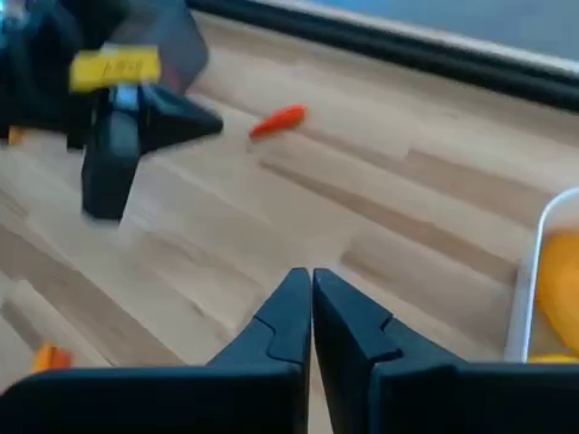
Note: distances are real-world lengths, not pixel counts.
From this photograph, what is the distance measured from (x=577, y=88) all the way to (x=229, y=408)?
1.155 feet

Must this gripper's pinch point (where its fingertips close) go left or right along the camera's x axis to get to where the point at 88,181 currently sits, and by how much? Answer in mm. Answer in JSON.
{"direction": "left", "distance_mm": 110}

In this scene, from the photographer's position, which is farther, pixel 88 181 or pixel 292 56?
pixel 292 56

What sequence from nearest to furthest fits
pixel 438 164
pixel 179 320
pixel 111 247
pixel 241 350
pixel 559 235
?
pixel 241 350
pixel 559 235
pixel 438 164
pixel 179 320
pixel 111 247

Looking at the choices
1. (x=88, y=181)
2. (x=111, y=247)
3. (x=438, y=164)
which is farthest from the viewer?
(x=111, y=247)

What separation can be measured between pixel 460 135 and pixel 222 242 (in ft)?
0.72

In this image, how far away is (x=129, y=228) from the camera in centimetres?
38.9

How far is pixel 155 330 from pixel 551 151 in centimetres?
34.9

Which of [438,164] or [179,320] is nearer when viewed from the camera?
[438,164]

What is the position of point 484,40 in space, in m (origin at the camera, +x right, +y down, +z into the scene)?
(0.172, -0.157, 0.349)

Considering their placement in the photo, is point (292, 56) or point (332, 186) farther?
point (292, 56)

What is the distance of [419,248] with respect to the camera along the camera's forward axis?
29.7 centimetres

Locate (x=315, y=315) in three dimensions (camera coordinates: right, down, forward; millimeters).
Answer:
(6, 23, 90)

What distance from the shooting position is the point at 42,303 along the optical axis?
39.1cm

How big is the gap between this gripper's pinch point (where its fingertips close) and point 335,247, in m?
0.21

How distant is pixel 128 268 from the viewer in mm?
373

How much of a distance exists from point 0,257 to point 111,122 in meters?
0.34

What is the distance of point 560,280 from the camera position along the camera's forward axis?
0.22m

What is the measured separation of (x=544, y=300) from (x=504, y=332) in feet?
0.15

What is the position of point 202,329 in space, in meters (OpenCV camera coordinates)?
(-0.074, 0.095, 0.329)

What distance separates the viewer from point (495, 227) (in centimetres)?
28.6

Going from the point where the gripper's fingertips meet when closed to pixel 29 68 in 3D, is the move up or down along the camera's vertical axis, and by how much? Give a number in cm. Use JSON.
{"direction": "up", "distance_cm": 10.0}

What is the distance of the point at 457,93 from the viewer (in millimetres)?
329

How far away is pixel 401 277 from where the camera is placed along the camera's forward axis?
0.29 m

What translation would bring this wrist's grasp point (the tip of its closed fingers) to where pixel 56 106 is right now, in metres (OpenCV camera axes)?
(-0.142, -0.082, 0.111)

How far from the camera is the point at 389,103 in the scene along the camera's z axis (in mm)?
345

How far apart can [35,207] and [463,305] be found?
45.1 centimetres
